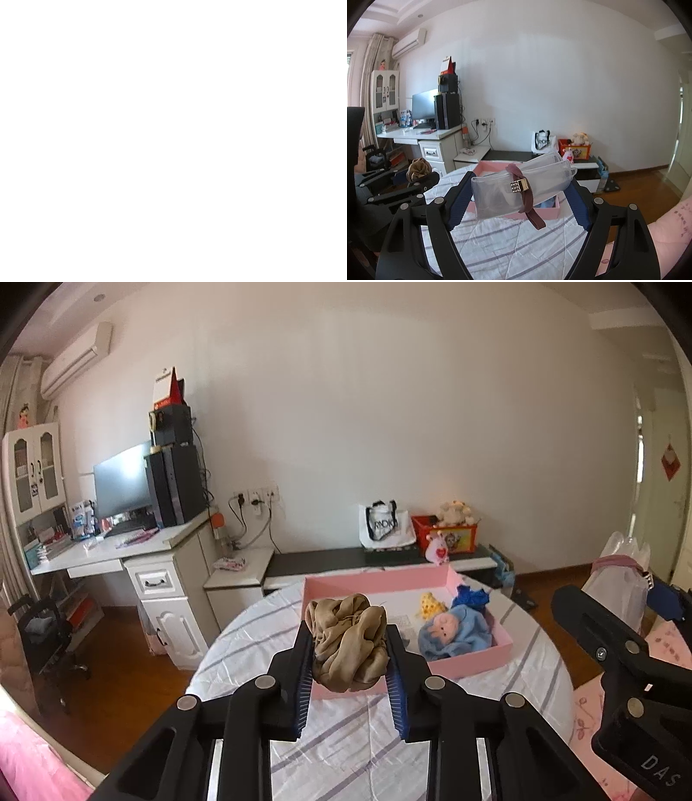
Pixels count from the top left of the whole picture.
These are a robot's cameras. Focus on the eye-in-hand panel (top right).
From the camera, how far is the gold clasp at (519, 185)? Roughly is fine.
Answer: 0.09 metres
